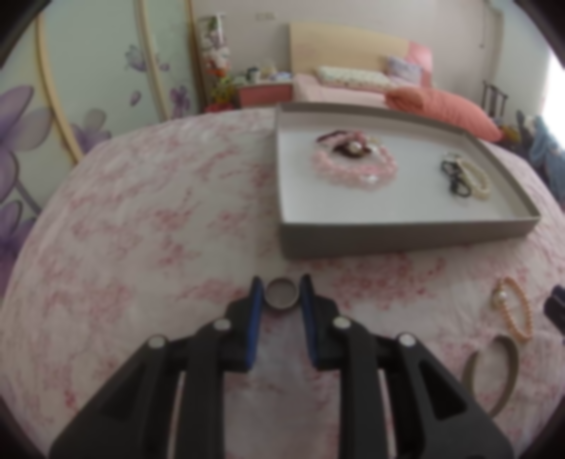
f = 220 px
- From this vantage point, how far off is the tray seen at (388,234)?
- approximately 120 millimetres
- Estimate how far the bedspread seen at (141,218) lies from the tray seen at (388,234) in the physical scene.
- approximately 202 millimetres
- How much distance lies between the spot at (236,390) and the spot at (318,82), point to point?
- approximately 1927 millimetres
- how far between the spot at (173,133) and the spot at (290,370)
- approximately 343 millimetres
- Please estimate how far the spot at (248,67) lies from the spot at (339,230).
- approximately 2203 millimetres
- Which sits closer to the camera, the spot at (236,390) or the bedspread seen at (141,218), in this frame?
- the spot at (236,390)
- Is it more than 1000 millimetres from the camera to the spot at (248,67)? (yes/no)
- yes
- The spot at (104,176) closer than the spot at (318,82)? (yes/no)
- yes
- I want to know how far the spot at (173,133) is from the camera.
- approximately 287 millimetres
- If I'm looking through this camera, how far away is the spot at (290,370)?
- approximately 98 millimetres
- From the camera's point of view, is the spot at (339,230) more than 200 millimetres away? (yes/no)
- no
